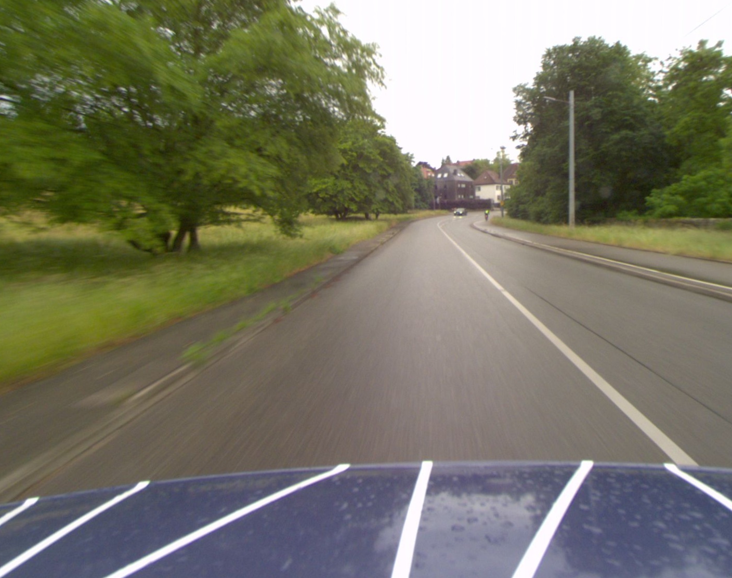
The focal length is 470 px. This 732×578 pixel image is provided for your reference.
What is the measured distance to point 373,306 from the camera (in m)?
9.27

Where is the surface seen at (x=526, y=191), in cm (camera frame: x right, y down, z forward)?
(2172, -1302, 6000)

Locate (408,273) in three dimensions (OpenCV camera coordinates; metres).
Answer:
(1.33, -0.49, 14.14)

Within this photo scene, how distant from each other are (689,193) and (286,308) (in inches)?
971

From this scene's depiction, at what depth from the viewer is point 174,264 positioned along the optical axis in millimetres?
14464

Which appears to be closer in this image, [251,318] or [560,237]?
[251,318]

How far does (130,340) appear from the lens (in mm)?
6637

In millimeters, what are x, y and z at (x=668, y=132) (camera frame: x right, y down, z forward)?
(19109, -9722, 26546)

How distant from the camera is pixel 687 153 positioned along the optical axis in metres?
33.2

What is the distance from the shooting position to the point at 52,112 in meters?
9.57

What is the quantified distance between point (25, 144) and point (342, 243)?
13483 millimetres

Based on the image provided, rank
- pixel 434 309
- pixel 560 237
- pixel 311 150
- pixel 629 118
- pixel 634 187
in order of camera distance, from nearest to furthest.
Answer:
1. pixel 434 309
2. pixel 311 150
3. pixel 560 237
4. pixel 629 118
5. pixel 634 187

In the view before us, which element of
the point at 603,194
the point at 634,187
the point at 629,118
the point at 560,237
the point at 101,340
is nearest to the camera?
the point at 101,340

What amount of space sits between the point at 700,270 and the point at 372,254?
12.2 metres

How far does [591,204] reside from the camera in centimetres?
4052

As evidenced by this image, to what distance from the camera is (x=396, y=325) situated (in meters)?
7.62

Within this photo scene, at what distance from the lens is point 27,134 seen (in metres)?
9.25

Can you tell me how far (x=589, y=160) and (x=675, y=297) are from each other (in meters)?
27.1

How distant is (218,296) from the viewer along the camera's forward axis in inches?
351

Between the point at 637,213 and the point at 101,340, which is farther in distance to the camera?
the point at 637,213

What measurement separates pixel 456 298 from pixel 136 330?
570cm

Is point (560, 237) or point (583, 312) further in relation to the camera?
point (560, 237)

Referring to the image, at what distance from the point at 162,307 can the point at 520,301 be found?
6129 mm
